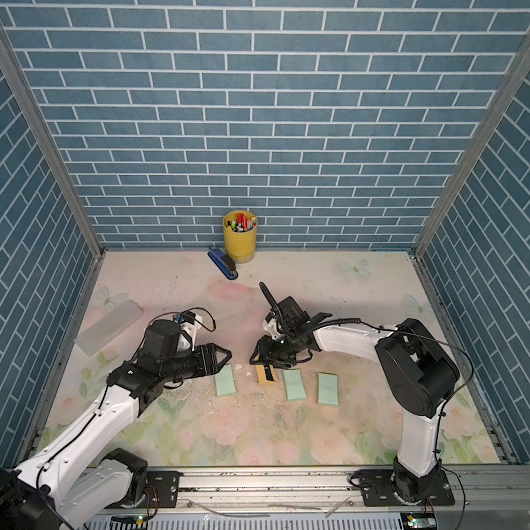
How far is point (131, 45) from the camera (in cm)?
77.3
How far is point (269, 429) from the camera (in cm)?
84.0
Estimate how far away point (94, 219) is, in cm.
116.9
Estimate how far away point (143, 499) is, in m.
0.727
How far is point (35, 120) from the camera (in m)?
0.873
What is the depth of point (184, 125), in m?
0.913
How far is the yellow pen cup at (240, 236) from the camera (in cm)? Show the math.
Actual size ≈ 18.5 cm
Opposite edges: (240, 209), (240, 264)
Size in pixels = 264 − 209 = 55 px
Focal length ≈ 340 px
Depth = focal length × actual size / size in pixels = 340 × 18.5 / 55 = 114.4 cm
